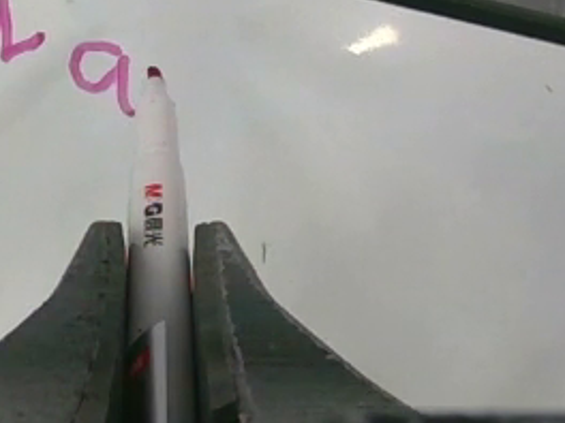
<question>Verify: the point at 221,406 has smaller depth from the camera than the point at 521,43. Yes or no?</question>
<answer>yes</answer>
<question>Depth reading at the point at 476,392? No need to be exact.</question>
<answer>0.29m from the camera.</answer>
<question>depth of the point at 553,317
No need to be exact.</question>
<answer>Close to 0.27m.</answer>
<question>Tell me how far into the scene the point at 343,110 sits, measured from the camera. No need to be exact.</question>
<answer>Around 0.24m.</answer>
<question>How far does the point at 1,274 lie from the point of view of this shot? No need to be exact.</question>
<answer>Approximately 0.28m.</answer>
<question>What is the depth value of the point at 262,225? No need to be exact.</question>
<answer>0.26m or so.</answer>
